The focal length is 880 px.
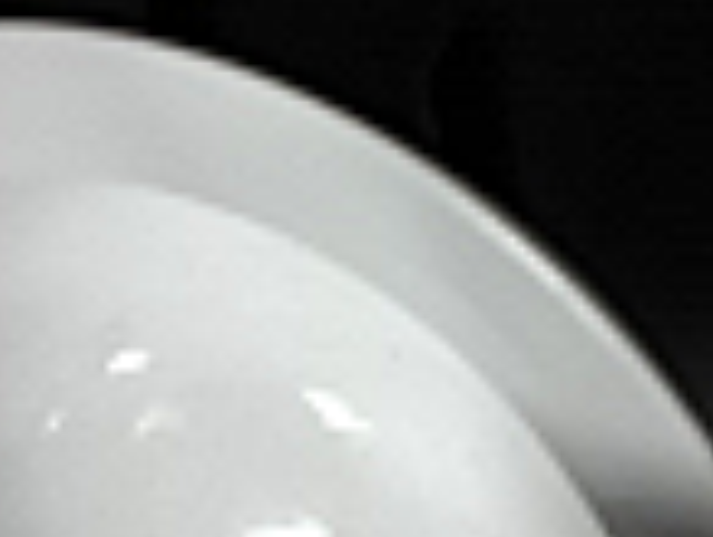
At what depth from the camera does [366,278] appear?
0.433 feet

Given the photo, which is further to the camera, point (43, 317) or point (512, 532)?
point (43, 317)

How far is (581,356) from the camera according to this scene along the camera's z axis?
106 millimetres

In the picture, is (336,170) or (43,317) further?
(43,317)

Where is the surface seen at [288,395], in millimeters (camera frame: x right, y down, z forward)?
(-11, 22, 159)

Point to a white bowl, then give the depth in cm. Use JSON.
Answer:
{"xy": [180, 454], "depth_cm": 17.3}

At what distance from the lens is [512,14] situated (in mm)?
427

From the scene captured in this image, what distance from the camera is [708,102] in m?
0.372

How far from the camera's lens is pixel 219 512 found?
17.2 centimetres

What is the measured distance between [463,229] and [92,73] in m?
0.055

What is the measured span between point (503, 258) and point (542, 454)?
0.108ft

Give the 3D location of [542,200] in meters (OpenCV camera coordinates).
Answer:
(0.088, -0.033, 0.411)

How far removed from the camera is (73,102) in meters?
0.133

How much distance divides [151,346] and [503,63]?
303 mm

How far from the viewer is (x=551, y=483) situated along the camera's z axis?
124 millimetres

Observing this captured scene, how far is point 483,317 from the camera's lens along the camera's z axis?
0.116 metres

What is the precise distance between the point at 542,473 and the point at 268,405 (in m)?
0.056

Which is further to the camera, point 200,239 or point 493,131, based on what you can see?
point 493,131
